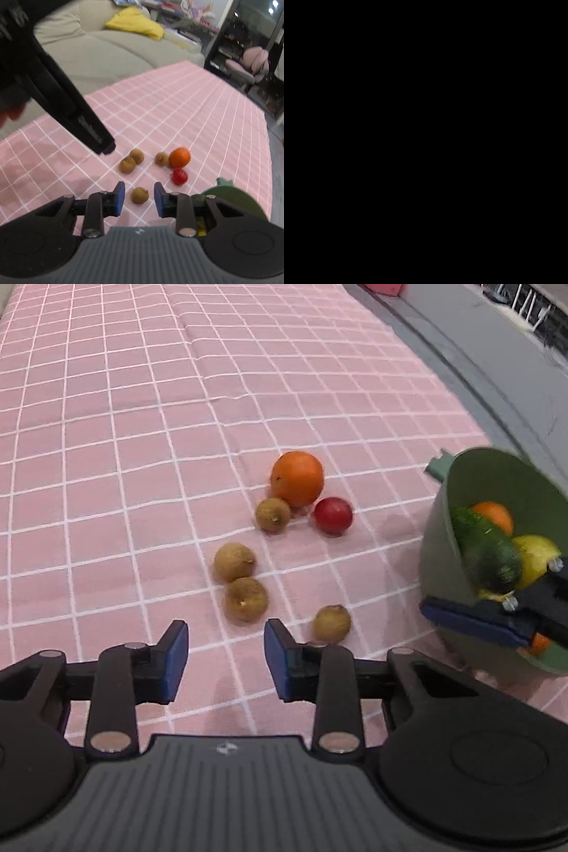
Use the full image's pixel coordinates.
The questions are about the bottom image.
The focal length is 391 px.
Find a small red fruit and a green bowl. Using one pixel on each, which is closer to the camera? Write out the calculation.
Small red fruit: pixel (333, 515), depth ≈ 29.1 cm
Green bowl: pixel (438, 548), depth ≈ 22.2 cm
Compare the depths: 22.2 < 29.1
Closer: green bowl
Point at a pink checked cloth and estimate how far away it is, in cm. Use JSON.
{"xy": [172, 370], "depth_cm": 39.8}
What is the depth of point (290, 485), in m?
0.288
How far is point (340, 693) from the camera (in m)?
0.077
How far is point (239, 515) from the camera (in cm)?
30.3
